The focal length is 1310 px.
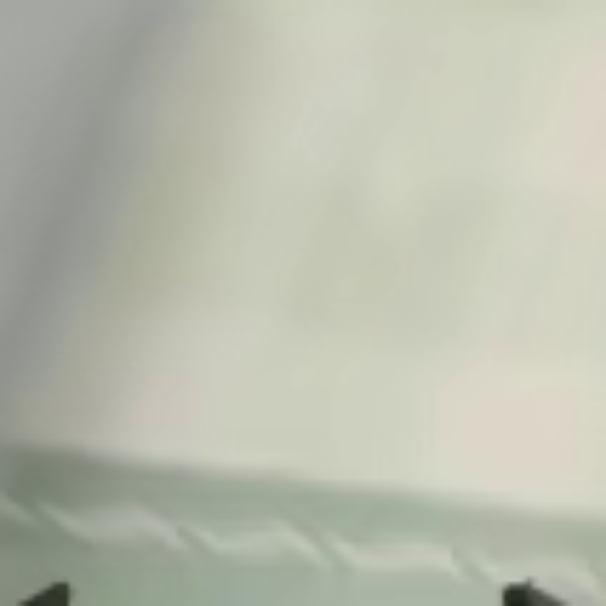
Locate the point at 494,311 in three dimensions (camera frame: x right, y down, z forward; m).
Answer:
(0.047, 0.002, 0.321)

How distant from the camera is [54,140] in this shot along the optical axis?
1.004 feet

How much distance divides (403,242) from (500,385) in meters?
0.044

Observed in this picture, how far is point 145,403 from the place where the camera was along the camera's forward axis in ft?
1.069

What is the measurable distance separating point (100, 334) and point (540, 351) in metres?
0.108

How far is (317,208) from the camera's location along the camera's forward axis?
312mm

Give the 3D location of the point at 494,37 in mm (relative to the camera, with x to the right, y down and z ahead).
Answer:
(43, -60, 302)

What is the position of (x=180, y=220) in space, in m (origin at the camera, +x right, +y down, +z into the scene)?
(-0.029, -0.020, 0.313)

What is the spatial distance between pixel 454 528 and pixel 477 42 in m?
0.123

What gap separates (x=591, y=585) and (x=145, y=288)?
0.463ft

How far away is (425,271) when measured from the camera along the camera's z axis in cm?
31.8

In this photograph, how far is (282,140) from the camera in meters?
0.308

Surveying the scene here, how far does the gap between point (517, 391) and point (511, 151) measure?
0.198ft

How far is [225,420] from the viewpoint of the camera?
32.8 centimetres

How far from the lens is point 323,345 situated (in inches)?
12.70

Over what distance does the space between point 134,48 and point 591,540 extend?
17.0 cm

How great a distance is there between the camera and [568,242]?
1.038 ft

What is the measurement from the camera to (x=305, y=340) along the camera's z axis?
0.322 metres
